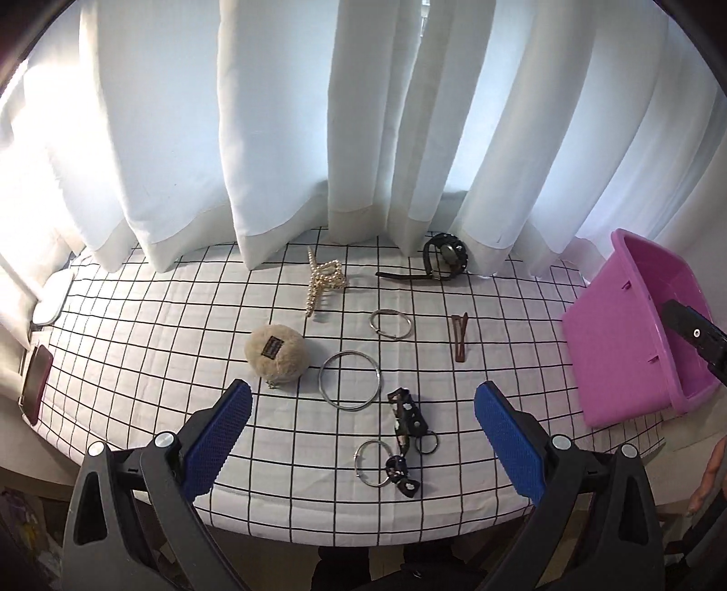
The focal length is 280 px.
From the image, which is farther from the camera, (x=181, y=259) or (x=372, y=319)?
(x=181, y=259)

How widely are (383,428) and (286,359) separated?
0.130 m

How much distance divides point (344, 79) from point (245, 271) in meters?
0.293

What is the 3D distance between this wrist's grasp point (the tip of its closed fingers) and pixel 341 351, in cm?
20.5

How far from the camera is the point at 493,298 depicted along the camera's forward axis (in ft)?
1.281

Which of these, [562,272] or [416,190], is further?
[562,272]

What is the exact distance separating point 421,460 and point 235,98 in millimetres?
413

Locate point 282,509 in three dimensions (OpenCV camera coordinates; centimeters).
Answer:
(-8.6, 21.8, 22.8)

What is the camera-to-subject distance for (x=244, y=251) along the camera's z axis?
0.357 m

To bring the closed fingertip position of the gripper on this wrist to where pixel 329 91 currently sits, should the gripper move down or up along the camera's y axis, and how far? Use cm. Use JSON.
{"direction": "up", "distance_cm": 24.6}

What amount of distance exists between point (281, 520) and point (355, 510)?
0.081m

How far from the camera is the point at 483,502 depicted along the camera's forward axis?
0.239m

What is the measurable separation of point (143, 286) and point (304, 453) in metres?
0.372

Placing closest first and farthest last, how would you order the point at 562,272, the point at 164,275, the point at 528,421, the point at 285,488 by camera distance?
1. the point at 528,421
2. the point at 285,488
3. the point at 164,275
4. the point at 562,272

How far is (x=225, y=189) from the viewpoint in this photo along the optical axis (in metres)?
0.358

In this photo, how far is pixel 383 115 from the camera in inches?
10.10

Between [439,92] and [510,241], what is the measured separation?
0.223 m

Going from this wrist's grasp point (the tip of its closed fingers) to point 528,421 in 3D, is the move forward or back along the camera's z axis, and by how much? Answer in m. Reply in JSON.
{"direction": "back", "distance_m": 0.054}

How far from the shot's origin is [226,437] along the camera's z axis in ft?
0.273

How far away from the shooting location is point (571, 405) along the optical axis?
11.91 inches

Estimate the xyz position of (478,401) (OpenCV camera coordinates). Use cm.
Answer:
(4.8, 4.1, 10.5)

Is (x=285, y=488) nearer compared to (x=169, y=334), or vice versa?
(x=285, y=488)

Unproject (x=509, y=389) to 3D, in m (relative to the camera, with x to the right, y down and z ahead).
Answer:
(0.190, 0.111, 0.317)

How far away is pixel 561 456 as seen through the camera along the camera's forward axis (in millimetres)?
57

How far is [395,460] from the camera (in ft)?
0.834

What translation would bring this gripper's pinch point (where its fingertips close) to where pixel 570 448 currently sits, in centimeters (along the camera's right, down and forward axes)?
(6.3, 0.9, -7.2)

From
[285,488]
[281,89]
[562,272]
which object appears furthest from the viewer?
[562,272]
